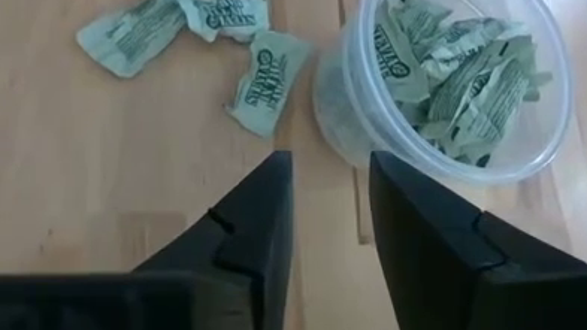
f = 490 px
(1) Longest visible extent of the green-and-white sachet at [280, 51]?
[1] 11 cm
[2] 5 cm
Solution: [2]
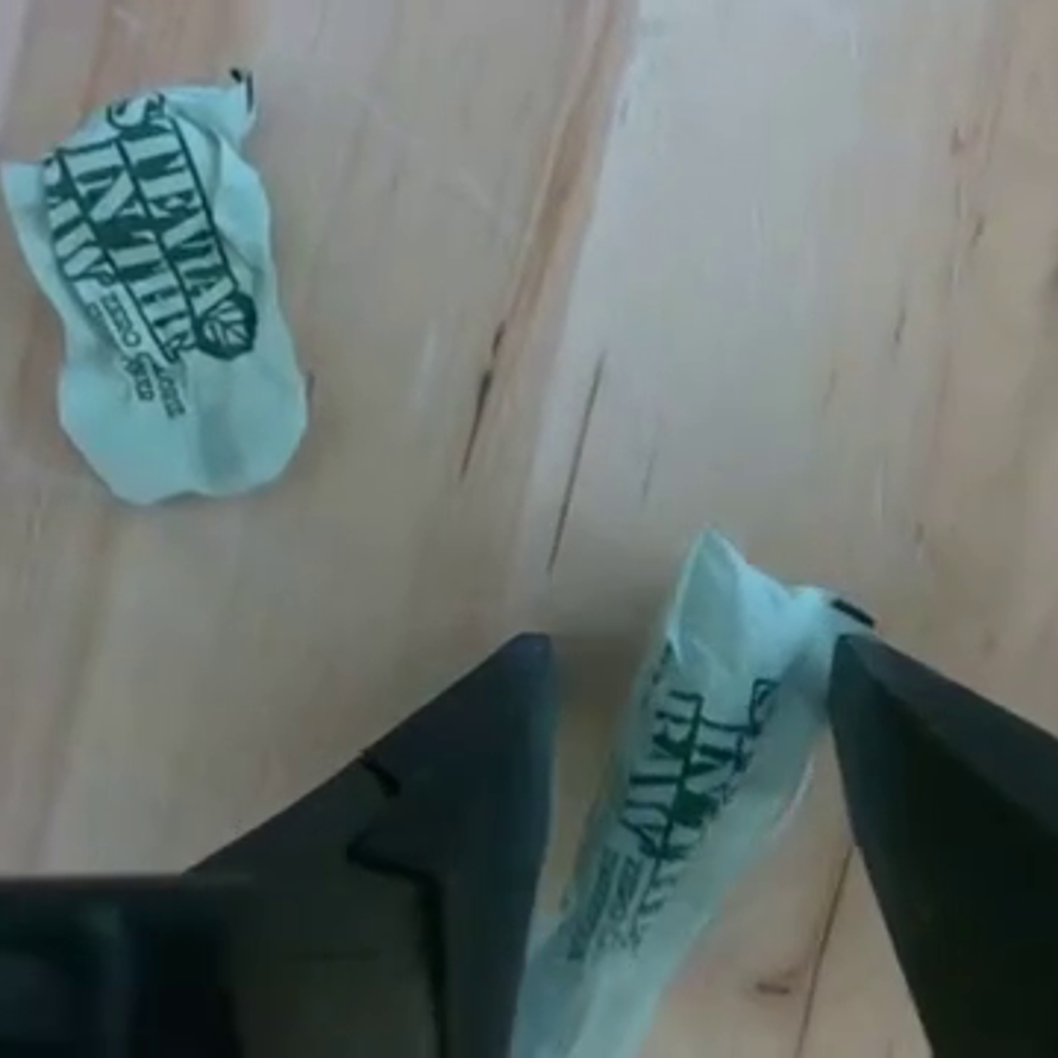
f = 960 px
(2) Longest visible extent of the packet at [136, 207]?
[1] 2 cm
[2] 4 cm
[3] 1 cm
[4] 8 cm
Solution: [2]
